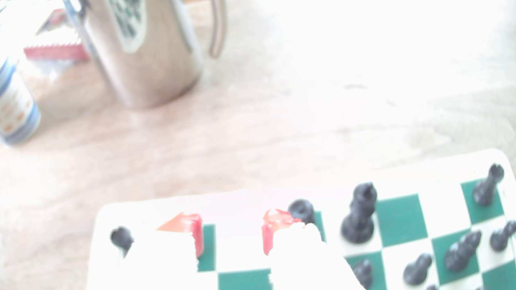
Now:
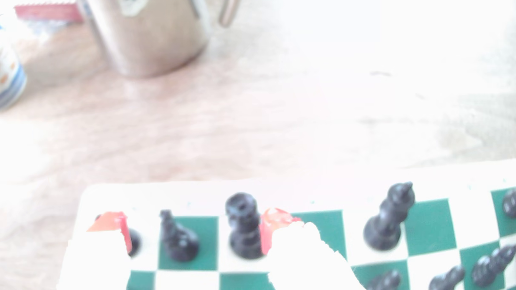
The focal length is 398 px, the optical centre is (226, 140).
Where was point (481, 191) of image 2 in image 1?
[450, 184]
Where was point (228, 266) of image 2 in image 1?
[226, 266]
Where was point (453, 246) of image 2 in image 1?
[425, 235]
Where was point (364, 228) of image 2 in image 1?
[341, 225]
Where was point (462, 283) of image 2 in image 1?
[434, 269]
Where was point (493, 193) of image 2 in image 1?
[462, 185]
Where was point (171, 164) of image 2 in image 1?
[174, 182]
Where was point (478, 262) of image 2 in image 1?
[450, 249]
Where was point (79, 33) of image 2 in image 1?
[85, 70]
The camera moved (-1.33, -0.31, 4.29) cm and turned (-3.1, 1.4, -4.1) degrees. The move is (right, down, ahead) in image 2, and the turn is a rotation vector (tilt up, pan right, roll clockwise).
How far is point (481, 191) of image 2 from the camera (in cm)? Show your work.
In image 1: (450, 184)
Lens distortion: too large to triangulate
Depth by eye ≈ 21.4 cm
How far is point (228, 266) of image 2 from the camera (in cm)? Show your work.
In image 1: (226, 266)
Lens distortion: too large to triangulate
Depth by eye ≈ 21.7 cm
